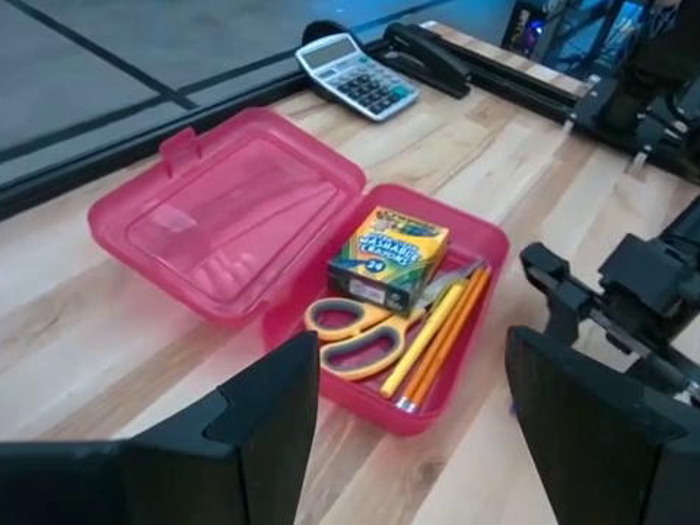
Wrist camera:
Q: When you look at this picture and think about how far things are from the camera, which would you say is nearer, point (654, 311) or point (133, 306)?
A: point (654, 311)
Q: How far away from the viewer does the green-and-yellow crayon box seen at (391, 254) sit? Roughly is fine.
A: 15 in
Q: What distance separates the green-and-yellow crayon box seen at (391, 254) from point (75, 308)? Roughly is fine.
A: 10 in
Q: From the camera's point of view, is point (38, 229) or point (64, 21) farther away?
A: point (64, 21)
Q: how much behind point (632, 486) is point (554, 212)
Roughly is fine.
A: 18 in
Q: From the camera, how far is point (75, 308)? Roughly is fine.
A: 14 in
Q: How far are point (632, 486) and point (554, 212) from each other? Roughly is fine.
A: 20 in
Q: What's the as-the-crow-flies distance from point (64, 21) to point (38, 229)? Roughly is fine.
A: 118 in
